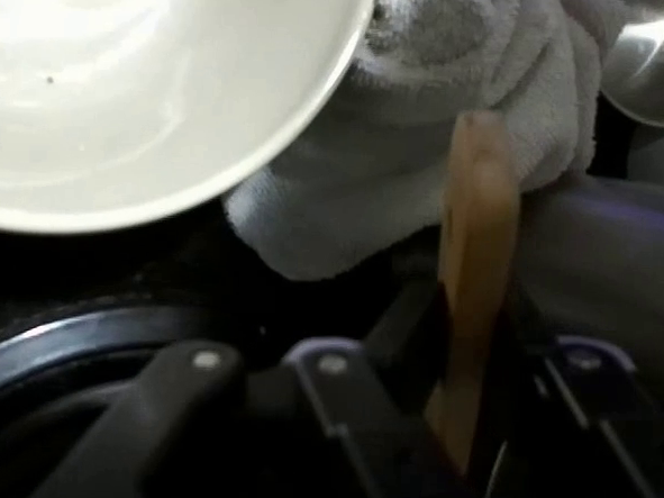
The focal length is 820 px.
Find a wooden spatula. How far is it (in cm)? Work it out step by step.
Position in the image: (480, 199)
Edge pixels: (444, 289), (504, 295)
Apparent span = √((504 − 444)² + (295 − 289)²) = 60 px
Real span ≈ 1.1 cm
Depth = focal length × real span / apparent span = 820 × 1.1 / 60 = 15.0 cm
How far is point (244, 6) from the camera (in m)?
0.239
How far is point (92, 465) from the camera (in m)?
0.102
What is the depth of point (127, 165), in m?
0.216
